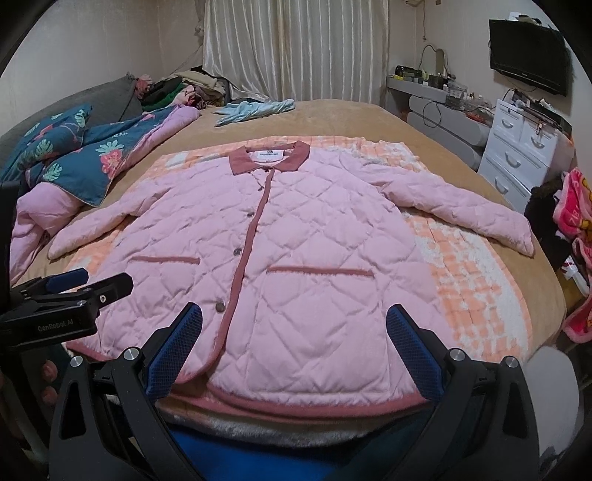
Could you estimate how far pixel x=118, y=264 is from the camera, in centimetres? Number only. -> 31.1
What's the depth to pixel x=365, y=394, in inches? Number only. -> 7.3
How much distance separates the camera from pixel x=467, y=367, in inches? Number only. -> 2.0
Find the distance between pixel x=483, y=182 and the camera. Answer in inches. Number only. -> 21.7
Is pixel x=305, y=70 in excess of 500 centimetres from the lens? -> nope
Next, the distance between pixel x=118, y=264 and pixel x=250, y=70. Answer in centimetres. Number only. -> 282.6
